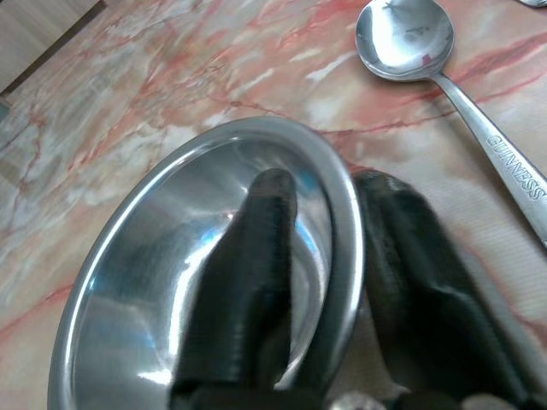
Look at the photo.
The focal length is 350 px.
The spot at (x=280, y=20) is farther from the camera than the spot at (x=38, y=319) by 5.5 cm.
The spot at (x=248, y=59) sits 26.0 cm from the camera.
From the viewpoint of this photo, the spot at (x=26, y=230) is 31.0 cm away.
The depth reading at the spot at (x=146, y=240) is 15.3 cm.
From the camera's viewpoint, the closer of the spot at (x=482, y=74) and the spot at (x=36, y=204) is the spot at (x=482, y=74).
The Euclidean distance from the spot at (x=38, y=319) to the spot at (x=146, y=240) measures 12.2 cm.
